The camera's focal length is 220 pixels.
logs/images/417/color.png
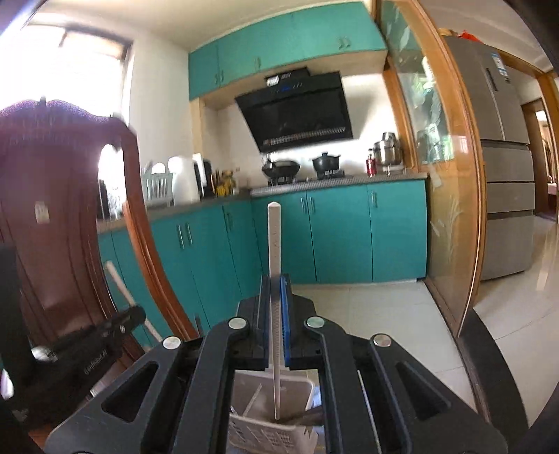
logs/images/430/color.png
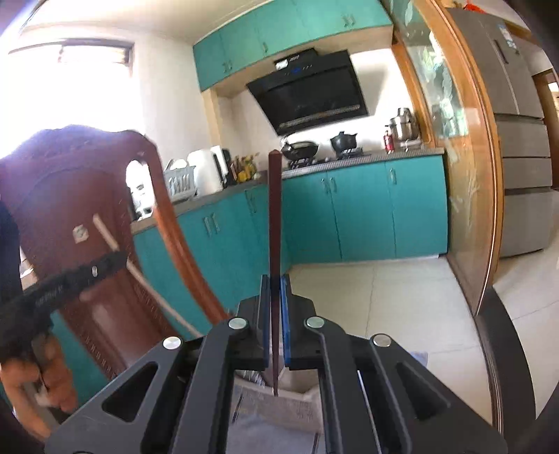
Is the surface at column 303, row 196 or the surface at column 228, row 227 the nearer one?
the surface at column 228, row 227
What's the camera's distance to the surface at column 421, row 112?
about 129.8 cm
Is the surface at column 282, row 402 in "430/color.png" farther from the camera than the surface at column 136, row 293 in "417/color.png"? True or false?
false
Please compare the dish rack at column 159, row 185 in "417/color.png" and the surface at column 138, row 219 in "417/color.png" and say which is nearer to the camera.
the surface at column 138, row 219 in "417/color.png"
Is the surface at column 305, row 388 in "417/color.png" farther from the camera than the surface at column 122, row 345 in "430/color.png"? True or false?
false
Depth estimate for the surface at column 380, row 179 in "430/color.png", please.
about 127.2 cm
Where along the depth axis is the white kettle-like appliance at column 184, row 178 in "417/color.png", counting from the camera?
about 101.5 cm
